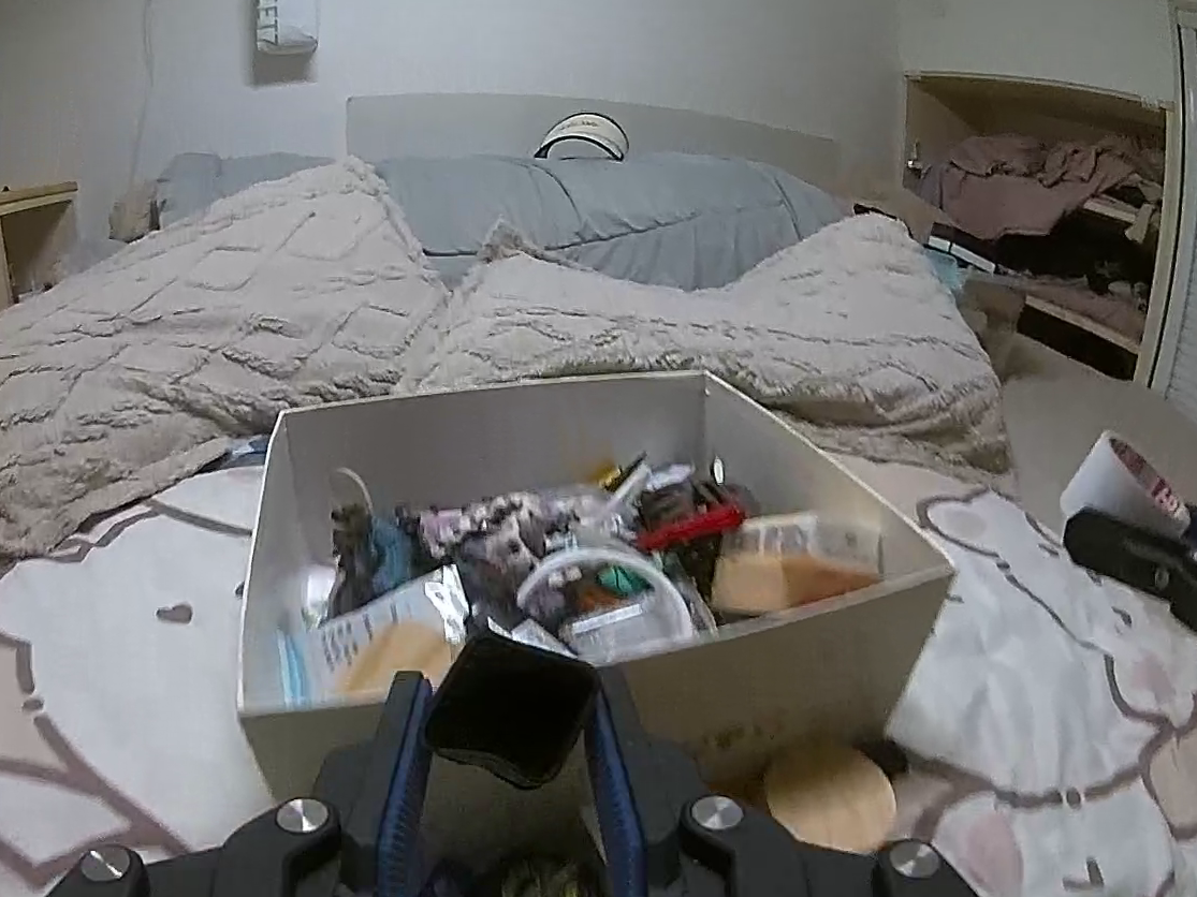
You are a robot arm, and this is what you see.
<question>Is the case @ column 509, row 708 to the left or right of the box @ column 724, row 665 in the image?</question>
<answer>Left.</answer>
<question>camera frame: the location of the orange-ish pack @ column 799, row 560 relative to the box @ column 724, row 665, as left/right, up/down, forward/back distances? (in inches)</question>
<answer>Right 2.4 inches, then up 1.3 inches, then forward 2.5 inches.</answer>
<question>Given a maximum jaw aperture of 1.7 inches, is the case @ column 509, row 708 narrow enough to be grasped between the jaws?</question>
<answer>Yes.</answer>
